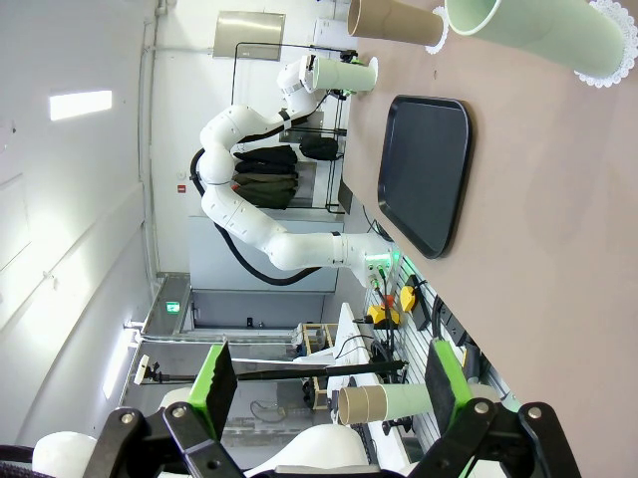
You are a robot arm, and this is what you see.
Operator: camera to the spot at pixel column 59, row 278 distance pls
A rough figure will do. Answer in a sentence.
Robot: The estimated depth of the spot at pixel column 59, row 278 from the camera is 2.1 m.
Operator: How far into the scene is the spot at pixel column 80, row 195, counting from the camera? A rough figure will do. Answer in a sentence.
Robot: Relative to the camera, the spot at pixel column 80, row 195 sits at a depth of 2.4 m.
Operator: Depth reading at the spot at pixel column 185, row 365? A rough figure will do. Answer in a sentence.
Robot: From the viewpoint of this photo, the spot at pixel column 185, row 365 is 3.6 m away.
